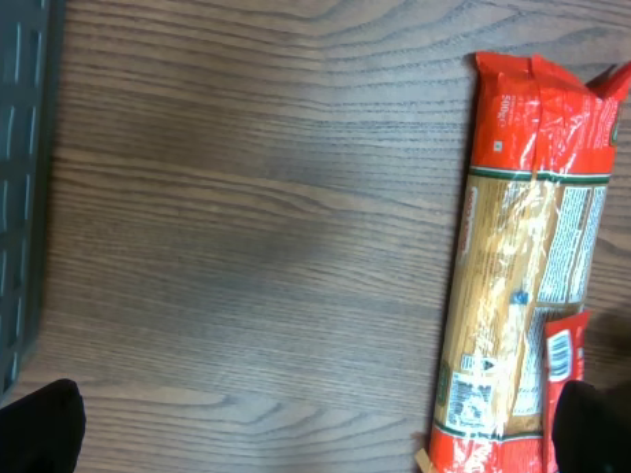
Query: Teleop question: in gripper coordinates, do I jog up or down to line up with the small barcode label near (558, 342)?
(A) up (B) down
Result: B
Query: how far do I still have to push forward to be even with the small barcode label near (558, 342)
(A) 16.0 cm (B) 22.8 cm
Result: A
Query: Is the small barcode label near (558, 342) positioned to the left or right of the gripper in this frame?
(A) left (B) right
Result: B
